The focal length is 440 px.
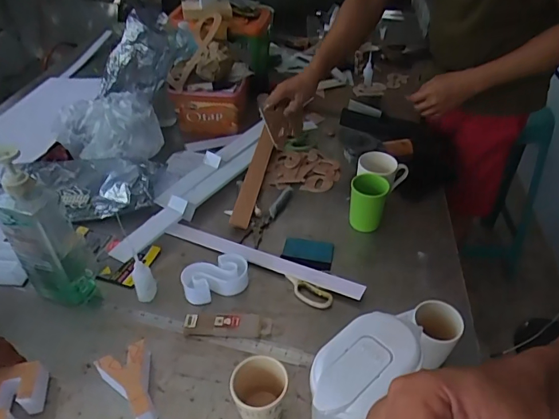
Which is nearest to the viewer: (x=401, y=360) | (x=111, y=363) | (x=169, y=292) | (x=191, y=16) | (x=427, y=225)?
(x=401, y=360)

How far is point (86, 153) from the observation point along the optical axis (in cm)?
109.2

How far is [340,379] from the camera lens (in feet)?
1.520

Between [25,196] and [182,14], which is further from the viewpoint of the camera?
[182,14]

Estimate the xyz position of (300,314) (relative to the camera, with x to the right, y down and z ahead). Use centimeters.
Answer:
(3.8, 18.3, 75.6)

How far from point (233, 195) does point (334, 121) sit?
0.458 meters

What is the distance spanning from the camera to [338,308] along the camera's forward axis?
76.3 centimetres

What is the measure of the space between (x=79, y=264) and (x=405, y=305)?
57.4cm

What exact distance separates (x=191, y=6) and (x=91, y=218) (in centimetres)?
86.7

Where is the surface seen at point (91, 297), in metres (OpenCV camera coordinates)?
(-0.328, 0.155, 0.797)

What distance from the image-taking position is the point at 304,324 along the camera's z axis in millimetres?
740

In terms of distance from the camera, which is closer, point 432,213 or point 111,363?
point 111,363

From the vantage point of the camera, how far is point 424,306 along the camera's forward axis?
648mm

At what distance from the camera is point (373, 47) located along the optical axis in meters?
1.420

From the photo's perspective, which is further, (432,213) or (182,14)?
(182,14)

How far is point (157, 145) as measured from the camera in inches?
43.66

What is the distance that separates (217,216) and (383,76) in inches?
31.27

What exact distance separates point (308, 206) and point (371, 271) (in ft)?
0.827

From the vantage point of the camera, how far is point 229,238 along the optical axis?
2.947ft

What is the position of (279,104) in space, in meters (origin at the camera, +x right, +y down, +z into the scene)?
(0.003, -0.255, 1.064)

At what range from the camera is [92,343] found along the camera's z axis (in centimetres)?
73.7

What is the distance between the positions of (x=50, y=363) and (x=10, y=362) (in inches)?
2.65

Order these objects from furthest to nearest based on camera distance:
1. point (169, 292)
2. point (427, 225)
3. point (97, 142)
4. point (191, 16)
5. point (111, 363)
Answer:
point (191, 16) > point (97, 142) > point (427, 225) > point (169, 292) > point (111, 363)
